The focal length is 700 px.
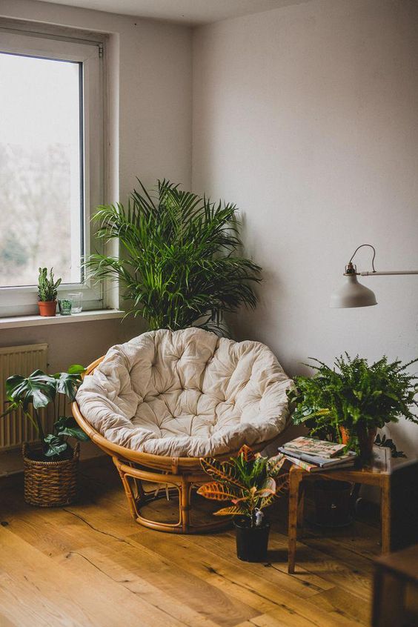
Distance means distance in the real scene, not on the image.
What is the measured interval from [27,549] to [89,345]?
141cm

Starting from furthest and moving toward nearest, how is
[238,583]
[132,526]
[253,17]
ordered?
[253,17]
[132,526]
[238,583]

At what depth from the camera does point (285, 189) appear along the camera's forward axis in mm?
3887

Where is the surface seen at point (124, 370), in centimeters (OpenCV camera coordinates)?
(-45, 30, 373)

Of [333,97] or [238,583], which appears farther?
[333,97]

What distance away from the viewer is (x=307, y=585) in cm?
281

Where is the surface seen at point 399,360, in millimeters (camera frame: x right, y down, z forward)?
(912, 225, 3357)

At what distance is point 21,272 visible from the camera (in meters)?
4.02

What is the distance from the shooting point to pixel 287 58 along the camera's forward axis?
3.82 metres

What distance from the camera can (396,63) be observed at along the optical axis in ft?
10.6

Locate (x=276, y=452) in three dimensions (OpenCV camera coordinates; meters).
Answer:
(0.40, 0.82, 4.16)

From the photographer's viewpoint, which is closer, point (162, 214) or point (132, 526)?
point (132, 526)

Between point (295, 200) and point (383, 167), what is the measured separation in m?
0.61

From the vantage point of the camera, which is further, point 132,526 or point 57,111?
point 57,111

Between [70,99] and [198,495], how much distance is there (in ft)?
7.87

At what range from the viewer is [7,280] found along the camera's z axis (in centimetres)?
397

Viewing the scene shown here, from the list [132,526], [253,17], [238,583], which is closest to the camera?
[238,583]

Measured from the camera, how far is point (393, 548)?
6.08ft

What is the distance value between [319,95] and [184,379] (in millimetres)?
1671

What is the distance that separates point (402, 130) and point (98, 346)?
2.15m

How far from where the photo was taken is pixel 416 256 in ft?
10.6

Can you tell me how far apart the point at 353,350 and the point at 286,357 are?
1.65 ft

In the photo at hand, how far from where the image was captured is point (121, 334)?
437 centimetres
